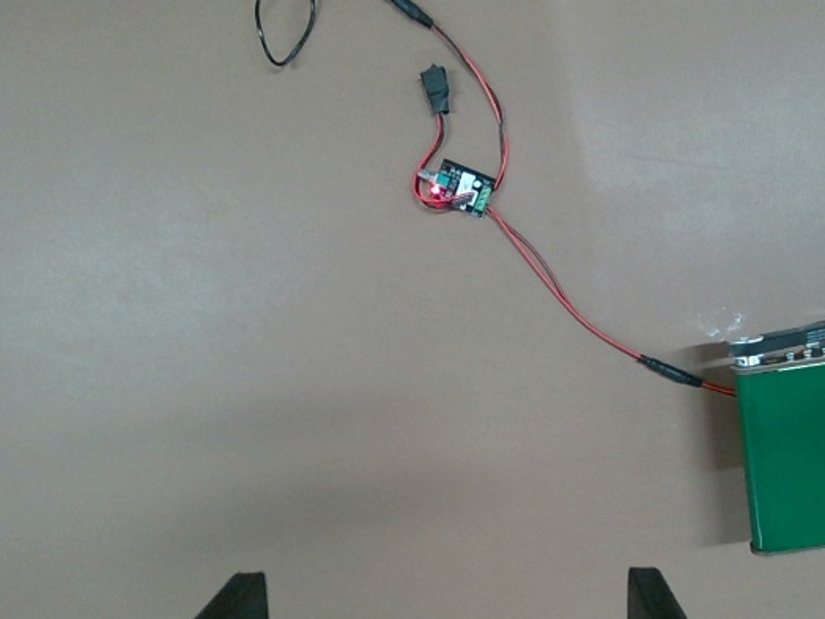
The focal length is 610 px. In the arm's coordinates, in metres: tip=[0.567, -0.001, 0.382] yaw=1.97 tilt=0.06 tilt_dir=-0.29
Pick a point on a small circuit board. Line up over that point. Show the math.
Small circuit board: pixel (458, 181)
Going straight down, the gripper lands at: (495, 364)
Error right in the picture ≈ -0.027 m
Error up in the picture ≈ 0.160 m
Picture right, in the arm's axes = (cos(yaw), sin(yaw)) = (cos(1.97), sin(1.97)) = (-0.389, 0.921)
Picture up, in the arm's axes = (-sin(yaw), cos(yaw)) = (-0.921, -0.389)
Move = error right * picture right + error up * picture up = -0.027 * (-0.389, 0.921) + 0.160 * (-0.921, -0.389) = (-0.137, -0.087) m
New position = tip + move = (0.567, -0.001) + (-0.137, -0.087) = (0.430, -0.088) m
Distance to move = sqrt((-0.137)^2 + (-0.087)^2) = 0.162 m
Already lined up (within 0.02 m)? 0.162 >= 0.02, so no
